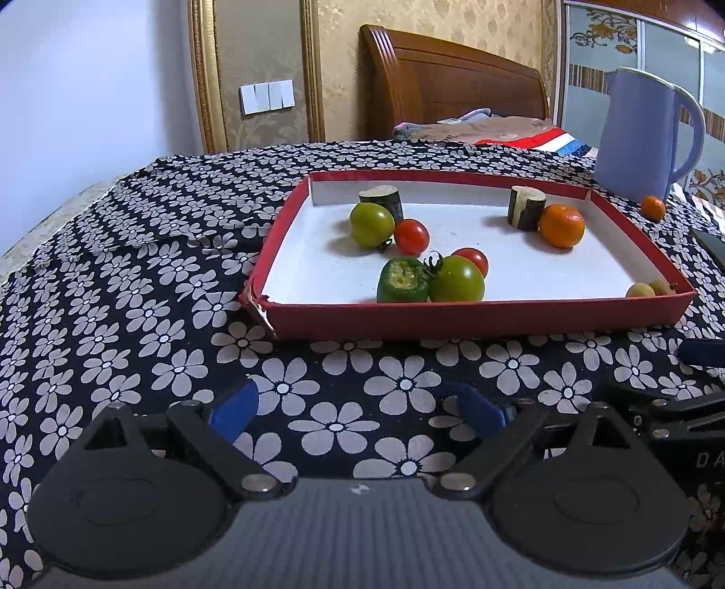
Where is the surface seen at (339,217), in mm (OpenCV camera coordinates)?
(-18, -77, 305)

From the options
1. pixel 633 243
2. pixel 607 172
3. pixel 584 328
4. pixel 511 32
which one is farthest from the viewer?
pixel 511 32

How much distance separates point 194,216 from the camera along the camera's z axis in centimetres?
34.5

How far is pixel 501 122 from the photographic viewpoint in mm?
1322

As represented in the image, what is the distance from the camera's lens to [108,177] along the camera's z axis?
2.298 feet

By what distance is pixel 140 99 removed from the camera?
0.668 metres

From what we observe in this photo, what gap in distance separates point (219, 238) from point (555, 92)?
10.554ft

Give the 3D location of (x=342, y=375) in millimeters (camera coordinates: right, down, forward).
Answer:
(-8, 39, 173)

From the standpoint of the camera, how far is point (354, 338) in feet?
0.609

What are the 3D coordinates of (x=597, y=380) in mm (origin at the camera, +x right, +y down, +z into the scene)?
(140, 46, 158)

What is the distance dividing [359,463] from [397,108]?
4.016 ft

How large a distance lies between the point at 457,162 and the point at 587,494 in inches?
20.00

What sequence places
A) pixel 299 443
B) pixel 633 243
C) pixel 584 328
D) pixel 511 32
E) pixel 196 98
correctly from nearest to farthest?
pixel 299 443 → pixel 584 328 → pixel 633 243 → pixel 196 98 → pixel 511 32

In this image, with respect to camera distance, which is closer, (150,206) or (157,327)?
(157,327)

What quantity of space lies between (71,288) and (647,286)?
495mm

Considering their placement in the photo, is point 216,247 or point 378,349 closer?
point 378,349

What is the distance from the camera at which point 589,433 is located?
0.224ft

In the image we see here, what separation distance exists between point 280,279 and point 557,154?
2.166 ft

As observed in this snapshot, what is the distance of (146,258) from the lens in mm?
280

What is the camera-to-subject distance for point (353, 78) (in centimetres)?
104.8

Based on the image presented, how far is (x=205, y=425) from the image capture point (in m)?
0.079

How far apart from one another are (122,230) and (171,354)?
0.848 feet

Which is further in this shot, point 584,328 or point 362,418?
point 584,328
